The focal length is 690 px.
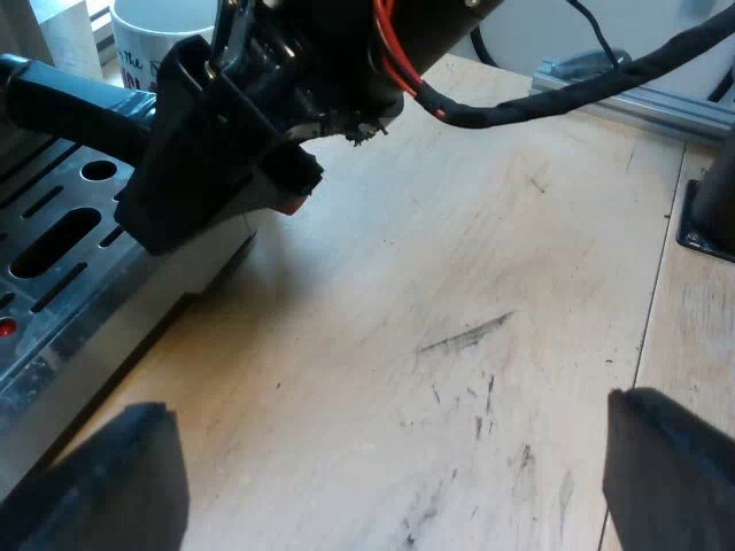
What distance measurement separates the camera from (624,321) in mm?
425

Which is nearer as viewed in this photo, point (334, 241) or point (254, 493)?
point (254, 493)

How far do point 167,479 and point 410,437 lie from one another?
25.2cm

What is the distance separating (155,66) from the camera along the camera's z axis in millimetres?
436

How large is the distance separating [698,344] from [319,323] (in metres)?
0.225

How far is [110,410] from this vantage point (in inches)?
13.79

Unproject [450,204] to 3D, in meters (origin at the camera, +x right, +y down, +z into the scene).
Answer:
(0.052, -0.062, 0.489)

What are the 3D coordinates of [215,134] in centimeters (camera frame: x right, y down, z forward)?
(-5.2, -5.1, 22.4)

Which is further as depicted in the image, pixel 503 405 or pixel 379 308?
pixel 379 308

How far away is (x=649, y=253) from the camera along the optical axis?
471 millimetres

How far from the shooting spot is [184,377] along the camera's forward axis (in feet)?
1.206

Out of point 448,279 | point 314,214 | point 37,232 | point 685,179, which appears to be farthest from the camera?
point 685,179

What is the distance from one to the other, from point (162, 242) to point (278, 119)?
0.078 meters

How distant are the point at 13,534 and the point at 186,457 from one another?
0.269 metres

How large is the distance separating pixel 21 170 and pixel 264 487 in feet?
0.720

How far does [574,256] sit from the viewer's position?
46.2 centimetres

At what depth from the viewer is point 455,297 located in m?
0.426

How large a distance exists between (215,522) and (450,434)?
0.123 meters

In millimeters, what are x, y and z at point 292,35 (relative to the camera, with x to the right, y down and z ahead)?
(-27, -83, 225)

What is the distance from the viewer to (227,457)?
1.109 ft

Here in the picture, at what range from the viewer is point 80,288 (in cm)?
32.9

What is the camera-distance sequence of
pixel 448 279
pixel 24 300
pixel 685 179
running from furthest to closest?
pixel 685 179, pixel 448 279, pixel 24 300

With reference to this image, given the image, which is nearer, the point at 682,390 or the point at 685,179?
the point at 682,390
